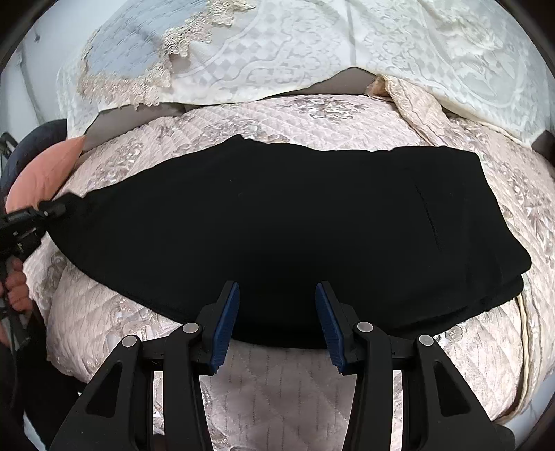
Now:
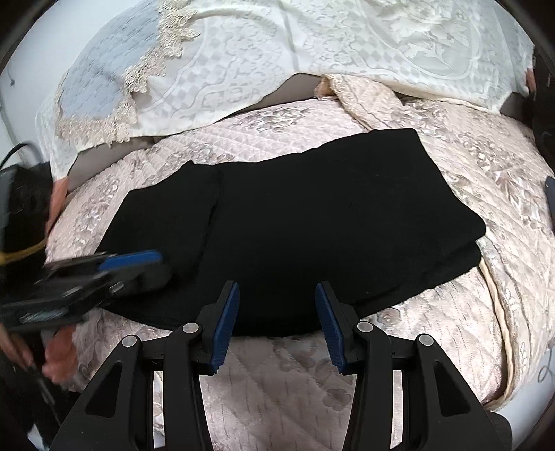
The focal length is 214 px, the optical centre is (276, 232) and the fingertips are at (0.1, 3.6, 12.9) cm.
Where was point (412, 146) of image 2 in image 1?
[474, 170]
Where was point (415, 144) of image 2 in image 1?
[476, 168]
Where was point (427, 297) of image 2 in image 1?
[481, 319]
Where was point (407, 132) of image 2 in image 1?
[471, 155]
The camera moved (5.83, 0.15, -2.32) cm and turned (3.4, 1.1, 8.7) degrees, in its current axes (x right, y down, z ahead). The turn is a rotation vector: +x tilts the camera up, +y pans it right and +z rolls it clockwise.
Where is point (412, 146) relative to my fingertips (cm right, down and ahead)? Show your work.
Match in image 1: (474, 170)
Lens distortion: too large to triangulate
Depth: about 17.9 cm
Right of the camera: about 14.5 cm
Down from the camera: about -9.0 cm
From the fingertips = (right, down, depth) - fingertips = (14.5, -9.0, 17.9) - (0.1, 3.6, 12.9) = (14.4, -12.6, 5.0) cm
If I closed now, would that point be between the fingertips? no
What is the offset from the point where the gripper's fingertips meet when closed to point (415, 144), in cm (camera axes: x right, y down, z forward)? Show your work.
Match in image 1: (476, 168)
Lens distortion: too large to triangulate
Depth: about 17.9 cm
Right of the camera: about 14.8 cm
Down from the camera: about -9.4 cm
From the fingertips = (right, down, depth) - fingertips = (14.8, -9.4, 17.9) - (0.1, 3.6, 12.9) = (14.7, -13.0, 5.0) cm
If I closed now, would that point be between the fingertips? no
